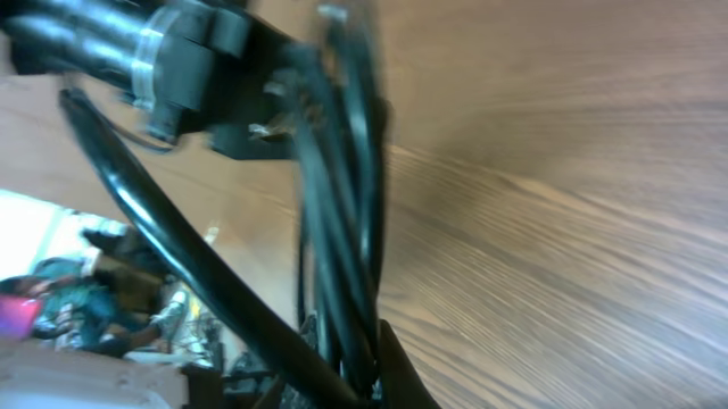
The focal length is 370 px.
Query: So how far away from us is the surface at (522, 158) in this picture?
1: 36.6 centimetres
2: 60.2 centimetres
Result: 1
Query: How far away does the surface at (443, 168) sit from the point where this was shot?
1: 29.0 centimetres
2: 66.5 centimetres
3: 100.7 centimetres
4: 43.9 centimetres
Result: 4
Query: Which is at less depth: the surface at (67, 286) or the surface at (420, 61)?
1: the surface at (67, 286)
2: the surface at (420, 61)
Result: 2
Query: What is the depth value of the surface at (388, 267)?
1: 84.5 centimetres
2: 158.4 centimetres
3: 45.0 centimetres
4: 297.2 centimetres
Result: 3
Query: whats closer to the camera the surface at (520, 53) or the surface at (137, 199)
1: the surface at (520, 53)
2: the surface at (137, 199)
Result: 2
